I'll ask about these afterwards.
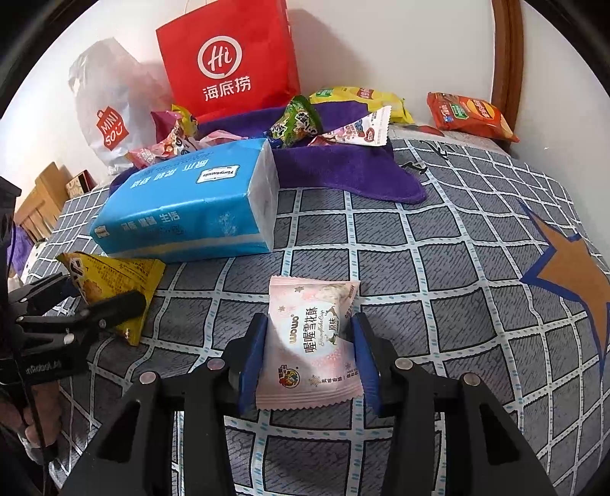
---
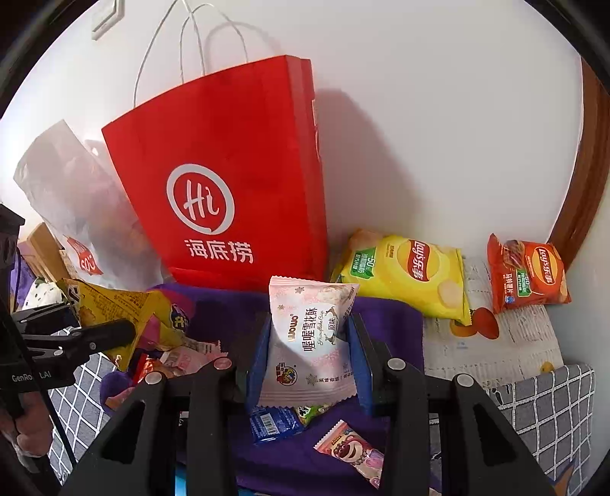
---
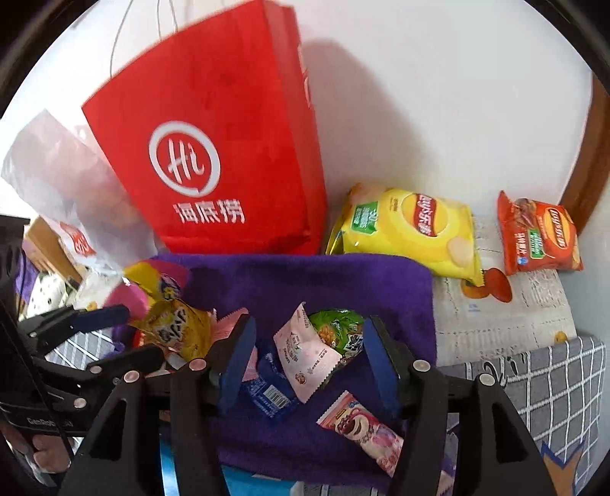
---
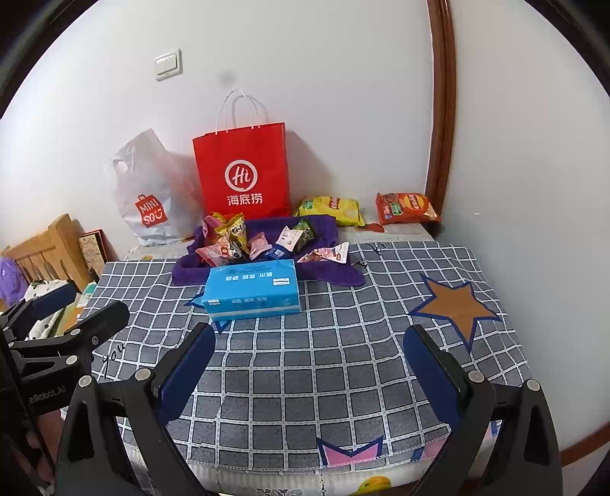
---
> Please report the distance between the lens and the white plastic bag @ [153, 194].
Close to 49.5 cm.
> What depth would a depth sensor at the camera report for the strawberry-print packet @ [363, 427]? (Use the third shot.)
13.8 cm.
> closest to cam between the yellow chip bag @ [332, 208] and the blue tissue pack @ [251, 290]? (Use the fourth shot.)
Closer: the blue tissue pack
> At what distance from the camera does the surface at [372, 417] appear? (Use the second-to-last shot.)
Its depth is about 14.6 cm.
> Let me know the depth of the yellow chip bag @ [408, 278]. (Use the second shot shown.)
26.6 cm from the camera.
